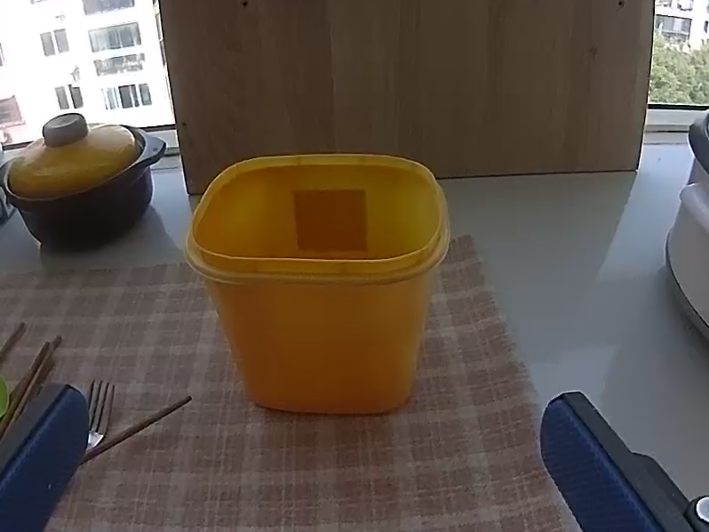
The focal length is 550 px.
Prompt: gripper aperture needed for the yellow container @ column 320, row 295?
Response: Roughly 0.12 m.

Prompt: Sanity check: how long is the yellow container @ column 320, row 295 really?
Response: Around 0.17 m, longest side.

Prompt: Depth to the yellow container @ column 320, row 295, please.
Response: That's 0.28 m.

